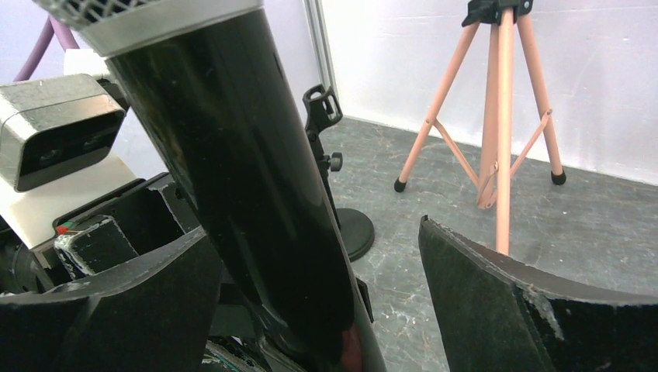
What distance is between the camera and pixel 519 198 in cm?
52.0

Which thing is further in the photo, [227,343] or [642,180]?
[642,180]

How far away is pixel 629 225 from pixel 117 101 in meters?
0.579

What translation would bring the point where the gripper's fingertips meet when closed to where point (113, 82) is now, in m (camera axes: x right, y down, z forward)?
(-0.095, -0.064, 0.001)

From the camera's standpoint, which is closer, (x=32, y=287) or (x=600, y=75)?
(x=32, y=287)

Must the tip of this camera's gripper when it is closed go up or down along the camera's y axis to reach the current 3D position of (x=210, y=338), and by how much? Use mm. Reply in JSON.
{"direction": "down", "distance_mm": 55}

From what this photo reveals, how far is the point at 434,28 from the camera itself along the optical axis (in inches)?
25.29

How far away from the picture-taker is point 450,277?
113 millimetres

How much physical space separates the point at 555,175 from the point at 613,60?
0.582ft

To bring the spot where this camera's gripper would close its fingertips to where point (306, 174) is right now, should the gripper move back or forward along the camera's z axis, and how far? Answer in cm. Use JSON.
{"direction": "back", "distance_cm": 6.3}

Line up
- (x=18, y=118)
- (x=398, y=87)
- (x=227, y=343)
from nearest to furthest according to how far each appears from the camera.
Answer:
1. (x=18, y=118)
2. (x=227, y=343)
3. (x=398, y=87)

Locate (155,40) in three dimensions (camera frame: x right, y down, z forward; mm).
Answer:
(-32, -27, 62)

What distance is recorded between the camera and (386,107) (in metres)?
0.822

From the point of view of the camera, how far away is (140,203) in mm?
169

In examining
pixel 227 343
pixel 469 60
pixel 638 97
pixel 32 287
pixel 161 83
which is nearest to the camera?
pixel 161 83

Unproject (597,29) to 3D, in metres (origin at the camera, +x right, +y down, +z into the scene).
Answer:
(0.385, -0.225, 0.473)

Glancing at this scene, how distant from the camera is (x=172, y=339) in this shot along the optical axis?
0.094 metres

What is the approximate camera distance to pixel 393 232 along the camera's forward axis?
1.677 ft

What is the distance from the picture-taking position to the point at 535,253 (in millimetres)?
432

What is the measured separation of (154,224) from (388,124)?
705 mm

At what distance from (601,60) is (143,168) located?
0.794 metres

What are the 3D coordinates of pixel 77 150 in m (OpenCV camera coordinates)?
(-0.109, -0.016, 0.145)

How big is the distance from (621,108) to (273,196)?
2.051 ft

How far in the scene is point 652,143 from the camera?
0.490 meters

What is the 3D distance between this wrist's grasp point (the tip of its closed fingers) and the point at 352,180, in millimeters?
501

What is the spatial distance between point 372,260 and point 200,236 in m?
0.381

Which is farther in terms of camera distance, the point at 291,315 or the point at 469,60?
the point at 469,60
